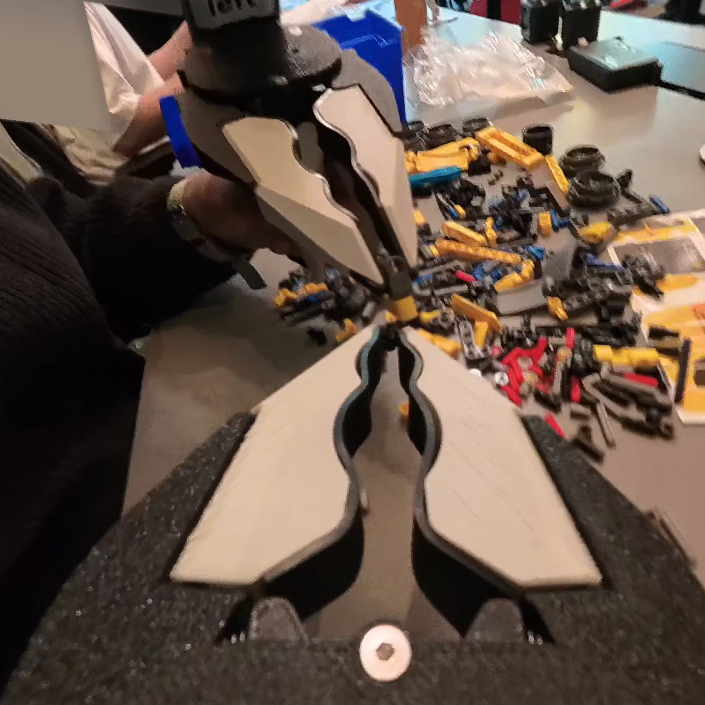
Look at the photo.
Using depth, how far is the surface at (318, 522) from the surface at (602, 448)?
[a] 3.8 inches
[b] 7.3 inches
[b] 7.3 inches
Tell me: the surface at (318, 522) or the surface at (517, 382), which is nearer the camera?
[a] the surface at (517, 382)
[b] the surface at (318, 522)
[b] the surface at (318, 522)
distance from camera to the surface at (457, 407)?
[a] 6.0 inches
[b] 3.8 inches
[b] 3.8 inches
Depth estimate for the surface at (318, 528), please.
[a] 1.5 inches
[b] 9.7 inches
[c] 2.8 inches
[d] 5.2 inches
[c] 2.8 inches
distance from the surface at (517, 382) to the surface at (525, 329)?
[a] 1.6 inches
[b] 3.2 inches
[a] 1.6 inches
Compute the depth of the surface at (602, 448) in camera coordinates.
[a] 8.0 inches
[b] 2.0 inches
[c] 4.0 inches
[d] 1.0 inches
[a] 8.0 inches
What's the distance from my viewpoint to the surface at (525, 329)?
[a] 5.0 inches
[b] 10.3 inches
[b] 10.3 inches
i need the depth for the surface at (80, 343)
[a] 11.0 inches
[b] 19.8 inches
[a] 11.0 inches
